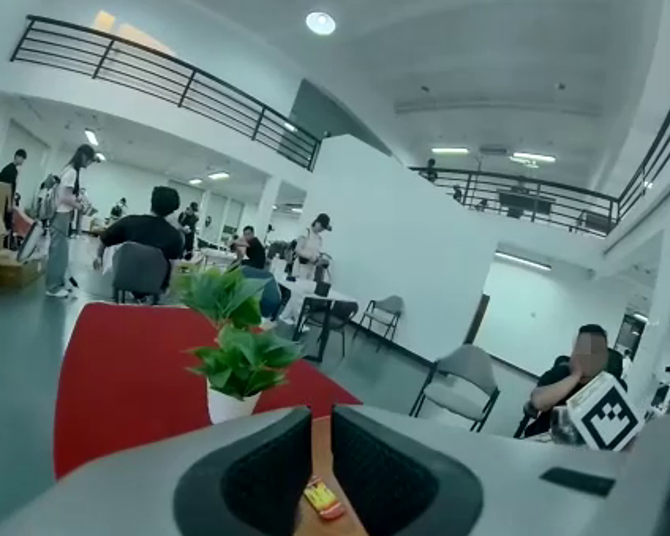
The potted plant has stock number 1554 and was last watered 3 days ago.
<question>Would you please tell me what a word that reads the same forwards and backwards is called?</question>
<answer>A word that reads the same forwards and backwards is called a palindrome.</answer>
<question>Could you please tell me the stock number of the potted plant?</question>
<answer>The potted plant's stock number is 1554.</answer>
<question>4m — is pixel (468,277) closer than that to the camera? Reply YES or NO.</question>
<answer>YES</answer>
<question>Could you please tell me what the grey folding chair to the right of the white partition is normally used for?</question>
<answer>It is normally used for sitting on.</answer>
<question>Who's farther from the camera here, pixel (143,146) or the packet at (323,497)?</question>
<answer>pixel (143,146)</answer>
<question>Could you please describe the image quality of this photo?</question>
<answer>Slightly soft, with wide-angle distortion and a cool greenish tint.</answer>
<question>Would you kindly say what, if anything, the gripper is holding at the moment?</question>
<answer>The gripper's jaws are open and do not appear to be holding anything.</answer>
